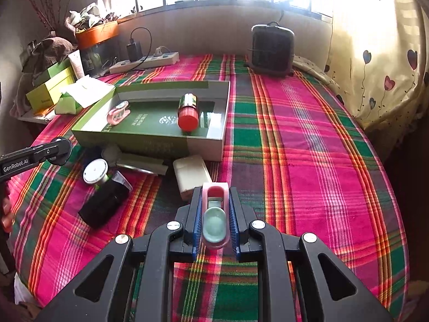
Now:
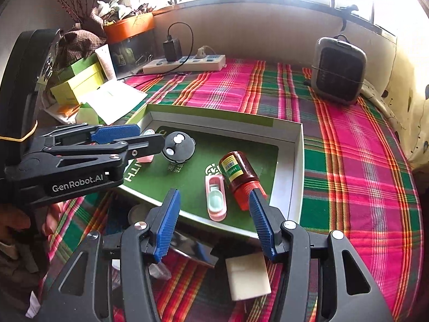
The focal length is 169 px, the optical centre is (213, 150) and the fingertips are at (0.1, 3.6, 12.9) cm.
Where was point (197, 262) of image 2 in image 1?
[152, 175]
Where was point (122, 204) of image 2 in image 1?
[94, 149]
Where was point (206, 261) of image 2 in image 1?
[159, 171]
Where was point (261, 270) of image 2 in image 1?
[202, 167]
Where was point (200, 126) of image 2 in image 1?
[155, 98]
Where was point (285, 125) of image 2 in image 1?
[217, 85]
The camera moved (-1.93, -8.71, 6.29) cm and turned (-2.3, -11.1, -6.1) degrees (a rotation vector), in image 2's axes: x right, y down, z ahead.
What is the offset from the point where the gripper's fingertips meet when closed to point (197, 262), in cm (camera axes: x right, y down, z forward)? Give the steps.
Same point in image 1: (152, 175)
Lens distortion: too large to triangulate
Estimated depth ≈ 13.3 cm
Right of the camera ≈ -1.5 cm
Down from the camera ≈ 10.6 cm
Offset = (right, down, depth) - fingertips = (-1.5, 10.6, 13.3) - (0.1, 3.6, 12.9) = (-1.6, 7.0, 0.4) cm
If I closed now, would that point be between the fingertips? no
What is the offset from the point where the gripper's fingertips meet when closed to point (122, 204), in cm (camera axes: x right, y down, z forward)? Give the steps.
Same point in image 1: (94, 149)
Lens distortion: too large to triangulate
Estimated depth ≈ 16.7 cm
Right of the camera ≈ -10.4 cm
Down from the camera ≈ 6.2 cm
Offset = (right, down, depth) - fingertips = (-10.4, 6.2, 16.7) - (0.1, 3.6, 12.9) = (-10.5, 2.6, 3.8) cm
If I closed now, would that point be between the fingertips? no
